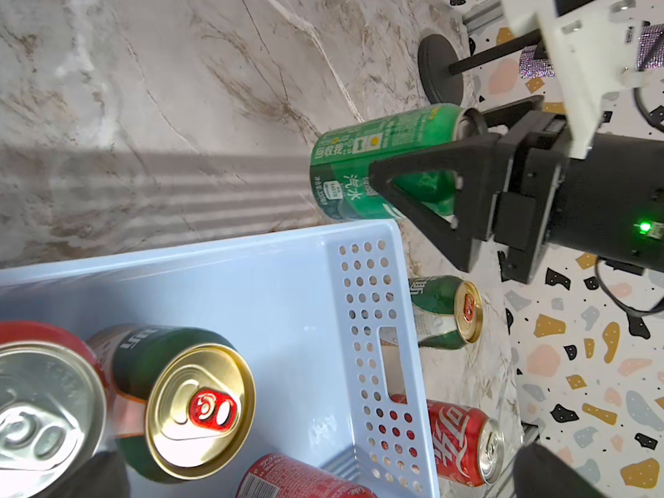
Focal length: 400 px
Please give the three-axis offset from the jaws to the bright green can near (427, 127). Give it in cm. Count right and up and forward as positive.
[+5.9, +4.1, +15.7]
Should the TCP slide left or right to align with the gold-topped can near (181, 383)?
left
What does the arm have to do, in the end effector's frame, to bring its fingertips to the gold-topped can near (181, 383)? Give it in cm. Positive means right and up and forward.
[-6.0, -4.3, +6.8]
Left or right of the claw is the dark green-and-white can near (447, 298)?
right
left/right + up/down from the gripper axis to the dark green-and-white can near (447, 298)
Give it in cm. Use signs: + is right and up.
[+11.3, -11.5]
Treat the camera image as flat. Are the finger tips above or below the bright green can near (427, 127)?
below
